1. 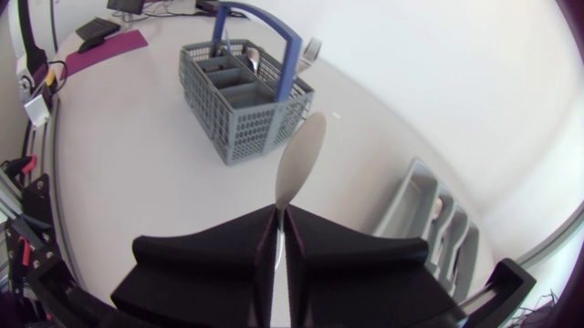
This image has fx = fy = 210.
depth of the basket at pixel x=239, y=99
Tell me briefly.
Its depth is about 29.7 cm.
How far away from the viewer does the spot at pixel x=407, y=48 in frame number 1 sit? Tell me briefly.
About 52.1 cm.
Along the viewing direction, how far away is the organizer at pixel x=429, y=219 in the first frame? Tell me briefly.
Estimated at 29.8 cm.
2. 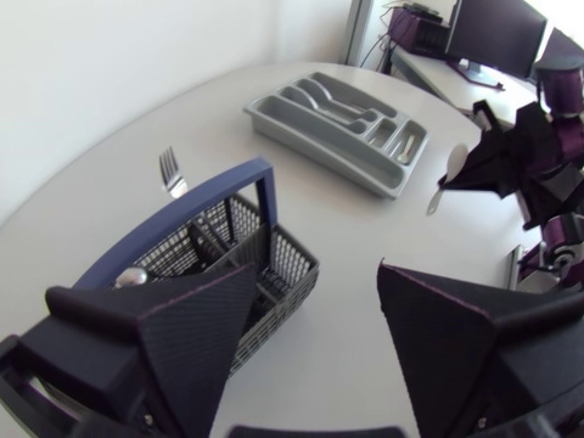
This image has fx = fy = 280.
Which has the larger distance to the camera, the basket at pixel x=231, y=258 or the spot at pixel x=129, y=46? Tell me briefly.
I'd go with the spot at pixel x=129, y=46.
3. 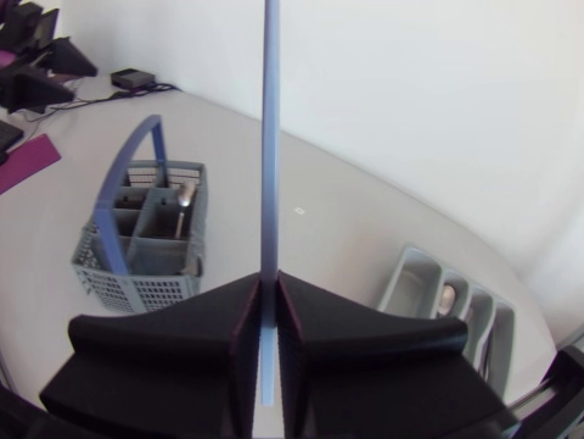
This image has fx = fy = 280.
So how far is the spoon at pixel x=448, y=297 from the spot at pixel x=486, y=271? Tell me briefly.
21.0 cm
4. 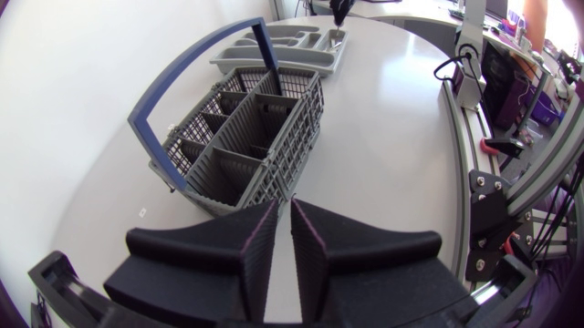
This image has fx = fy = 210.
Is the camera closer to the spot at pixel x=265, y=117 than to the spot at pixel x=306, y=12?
yes
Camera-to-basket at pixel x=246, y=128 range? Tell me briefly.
Close to 27.8 cm.
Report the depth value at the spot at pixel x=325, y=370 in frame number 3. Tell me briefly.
Maybe 4.0 cm.
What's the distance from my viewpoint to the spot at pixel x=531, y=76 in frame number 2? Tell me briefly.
It's roughly 95.9 cm from the lens.
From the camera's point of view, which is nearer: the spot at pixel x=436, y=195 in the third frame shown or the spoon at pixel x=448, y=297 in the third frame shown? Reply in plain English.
The spoon at pixel x=448, y=297 in the third frame shown, by the look of it.
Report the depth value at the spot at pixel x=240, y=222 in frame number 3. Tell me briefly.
51.3 cm, roughly.
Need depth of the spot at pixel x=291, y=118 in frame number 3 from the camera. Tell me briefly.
It's roughly 78.6 cm from the lens.
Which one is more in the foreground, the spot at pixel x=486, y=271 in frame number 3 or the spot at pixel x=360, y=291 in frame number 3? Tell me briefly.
The spot at pixel x=360, y=291 in frame number 3.
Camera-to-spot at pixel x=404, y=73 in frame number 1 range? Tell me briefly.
It's about 56.9 cm away.
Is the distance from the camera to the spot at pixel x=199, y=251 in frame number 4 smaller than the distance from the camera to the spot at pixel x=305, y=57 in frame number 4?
yes
